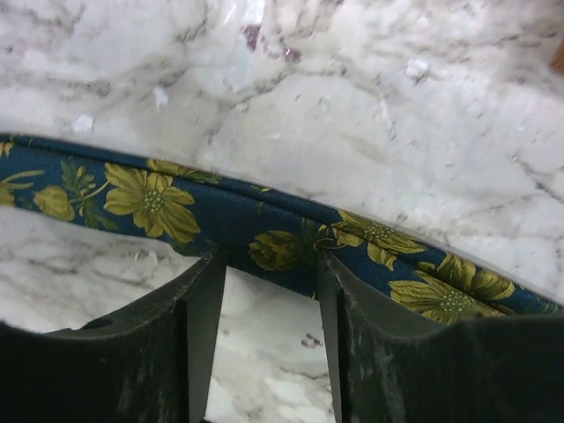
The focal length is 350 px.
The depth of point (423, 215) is 0.139 metres.
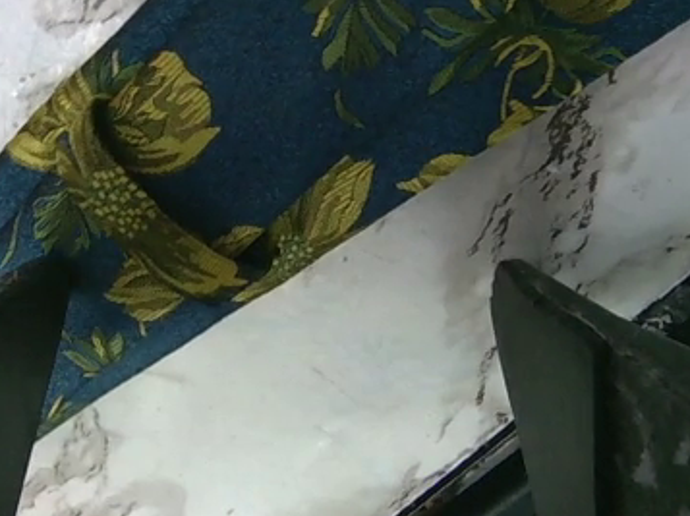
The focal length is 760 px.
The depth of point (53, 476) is 0.202 metres.
